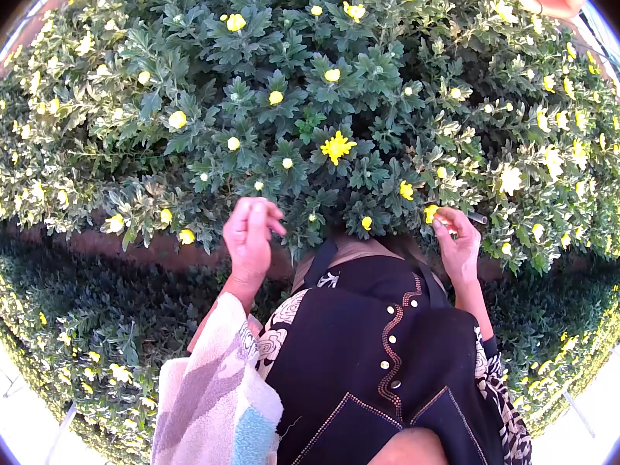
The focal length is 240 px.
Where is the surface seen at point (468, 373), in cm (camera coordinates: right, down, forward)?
(17.6, 15.5, 18.6)

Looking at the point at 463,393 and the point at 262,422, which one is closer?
the point at 262,422

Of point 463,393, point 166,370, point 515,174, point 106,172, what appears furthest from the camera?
point 106,172

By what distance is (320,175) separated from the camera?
0.50m

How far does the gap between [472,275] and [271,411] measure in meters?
0.38

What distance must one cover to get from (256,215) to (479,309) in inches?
15.97

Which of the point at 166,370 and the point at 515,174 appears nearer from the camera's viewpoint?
the point at 166,370

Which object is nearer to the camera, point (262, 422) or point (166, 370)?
point (262, 422)

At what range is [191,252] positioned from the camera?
120.7 cm

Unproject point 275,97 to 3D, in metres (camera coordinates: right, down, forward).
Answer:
(-0.055, -0.217, 0.338)

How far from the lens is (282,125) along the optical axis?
41.6 centimetres

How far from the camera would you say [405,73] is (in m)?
0.55

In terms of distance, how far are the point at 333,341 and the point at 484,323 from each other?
31.1 cm

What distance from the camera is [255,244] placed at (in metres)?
0.32

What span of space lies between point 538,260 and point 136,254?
6.325ft

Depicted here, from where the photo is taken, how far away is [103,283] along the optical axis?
765 millimetres

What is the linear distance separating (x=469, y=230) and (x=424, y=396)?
28.4cm

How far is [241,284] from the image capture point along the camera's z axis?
12.97 inches

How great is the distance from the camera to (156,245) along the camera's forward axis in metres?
1.29

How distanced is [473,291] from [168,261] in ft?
4.80

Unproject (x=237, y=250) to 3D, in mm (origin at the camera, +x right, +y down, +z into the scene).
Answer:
(-101, 24, 321)

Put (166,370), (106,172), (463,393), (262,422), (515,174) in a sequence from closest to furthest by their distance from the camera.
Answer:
(262,422) < (463,393) < (166,370) < (515,174) < (106,172)

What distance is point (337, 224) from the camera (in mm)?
578
